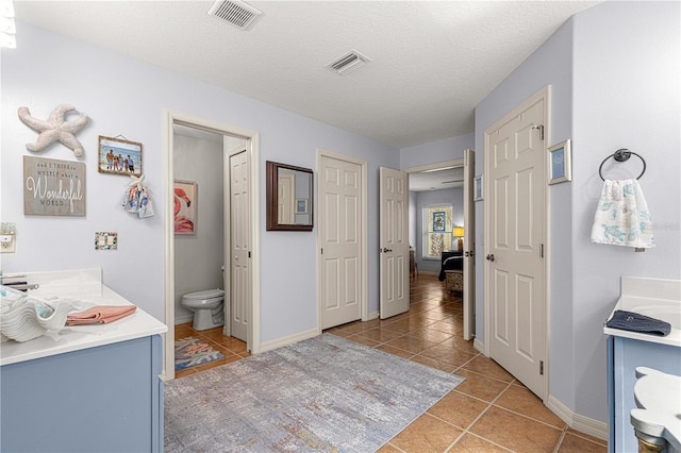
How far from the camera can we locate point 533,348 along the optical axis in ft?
7.86

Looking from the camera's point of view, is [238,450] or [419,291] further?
[419,291]

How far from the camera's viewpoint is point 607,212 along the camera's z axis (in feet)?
5.85

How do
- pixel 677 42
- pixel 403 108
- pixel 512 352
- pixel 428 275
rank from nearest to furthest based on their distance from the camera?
pixel 677 42
pixel 512 352
pixel 403 108
pixel 428 275

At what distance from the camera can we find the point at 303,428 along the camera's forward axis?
2.00 meters

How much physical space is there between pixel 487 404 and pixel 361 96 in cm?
281

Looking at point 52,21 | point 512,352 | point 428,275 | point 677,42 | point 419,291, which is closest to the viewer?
point 677,42

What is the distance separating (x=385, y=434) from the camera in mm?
1934

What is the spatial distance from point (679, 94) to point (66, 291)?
3.52m

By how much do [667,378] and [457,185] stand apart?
332 inches

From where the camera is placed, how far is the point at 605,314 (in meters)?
1.85

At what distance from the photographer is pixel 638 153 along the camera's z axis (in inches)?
69.7

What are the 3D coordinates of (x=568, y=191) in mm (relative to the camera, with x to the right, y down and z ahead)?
(1414, -214, 2012)

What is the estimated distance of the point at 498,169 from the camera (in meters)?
2.93

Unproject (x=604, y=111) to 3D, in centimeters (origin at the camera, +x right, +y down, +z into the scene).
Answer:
(153, -67, 188)

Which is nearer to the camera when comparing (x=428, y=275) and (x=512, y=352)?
(x=512, y=352)

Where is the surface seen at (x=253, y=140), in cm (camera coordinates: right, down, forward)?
(-87, -86, 325)

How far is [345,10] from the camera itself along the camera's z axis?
1.93 m

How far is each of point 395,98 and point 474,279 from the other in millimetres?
2148

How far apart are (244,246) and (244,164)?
2.98ft

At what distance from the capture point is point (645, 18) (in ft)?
5.78

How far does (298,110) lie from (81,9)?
1946 mm
